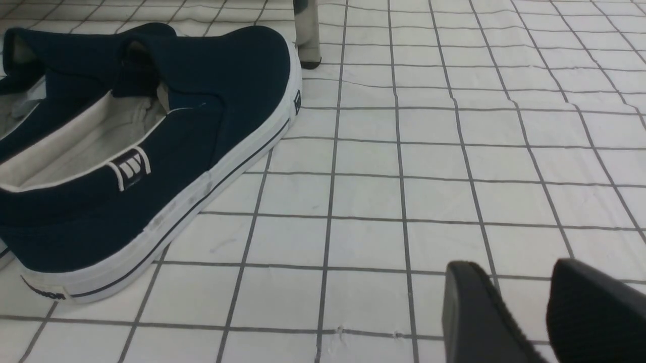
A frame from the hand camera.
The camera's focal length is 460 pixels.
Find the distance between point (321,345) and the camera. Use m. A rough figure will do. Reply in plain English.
The camera is 0.25 m from point (321,345).
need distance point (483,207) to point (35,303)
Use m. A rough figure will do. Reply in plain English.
0.29 m
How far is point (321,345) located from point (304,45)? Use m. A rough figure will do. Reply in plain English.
Somewhere around 0.31 m.
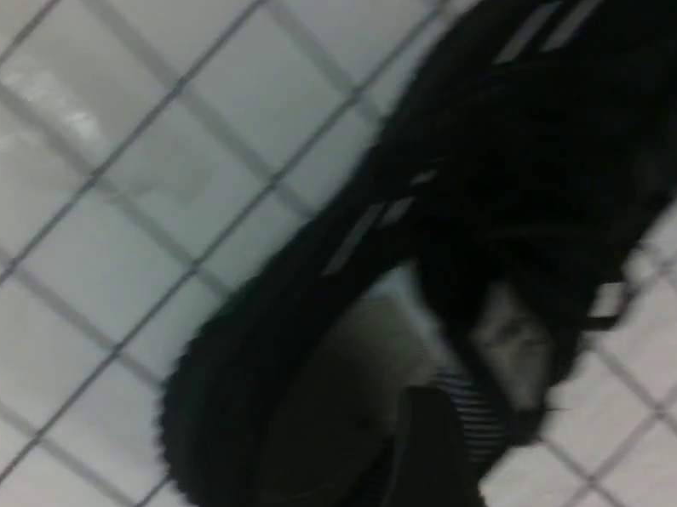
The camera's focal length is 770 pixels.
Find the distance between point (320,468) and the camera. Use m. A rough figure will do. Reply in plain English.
The camera is 0.27 m from point (320,468).
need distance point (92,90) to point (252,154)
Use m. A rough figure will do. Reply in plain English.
0.06 m
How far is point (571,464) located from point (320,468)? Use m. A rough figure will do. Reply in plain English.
Somewhere around 0.12 m.
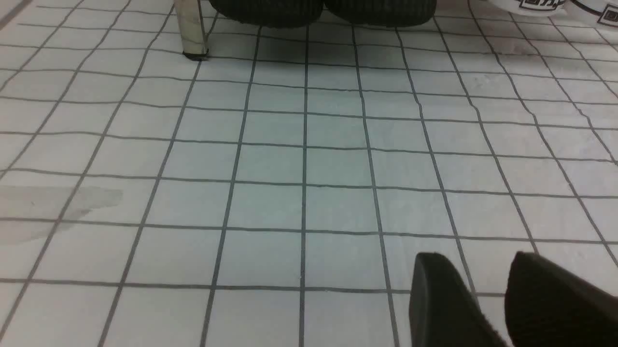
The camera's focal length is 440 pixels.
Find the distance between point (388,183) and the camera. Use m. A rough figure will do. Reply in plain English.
The camera is 0.31 m from point (388,183).
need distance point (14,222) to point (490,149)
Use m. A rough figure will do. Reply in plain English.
0.33 m
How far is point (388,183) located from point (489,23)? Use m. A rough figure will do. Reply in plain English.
Somewhere around 0.31 m.
